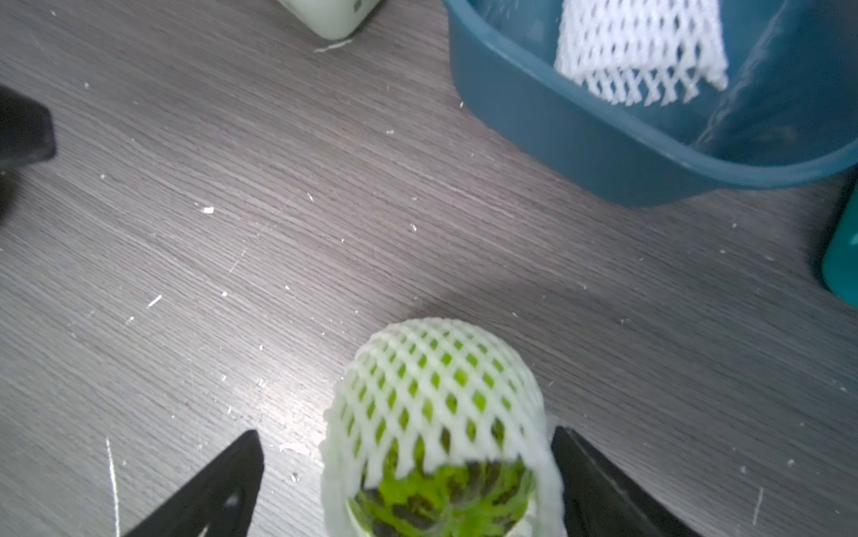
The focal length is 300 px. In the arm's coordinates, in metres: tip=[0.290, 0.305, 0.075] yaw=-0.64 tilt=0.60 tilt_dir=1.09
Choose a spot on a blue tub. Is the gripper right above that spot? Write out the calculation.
Blue tub: at (770, 133)
Where the gripper would land: (428, 392)
Offset right in the picture ≈ 0.146 m
Offset up in the picture ≈ 0.109 m
Picture right, in the arm's axes = (cos(yaw), sin(yaw)) = (cos(-0.64), sin(-0.64)) = (0.802, -0.597)
Picture up, in the arm's axes = (-sin(yaw), cos(yaw)) = (0.597, 0.802)
Move = offset right * picture right + offset up * picture up = 0.146 * (0.802, -0.597) + 0.109 * (0.597, 0.802) = (0.182, 0.000) m
New position = tip + move = (0.290, 0.305) + (0.182, 0.000) = (0.472, 0.305) m
Length of the move = sqrt(0.182^2 + 0.000^2) = 0.182 m
Lined up (within 0.02 m)? 0.182 >= 0.02, so no
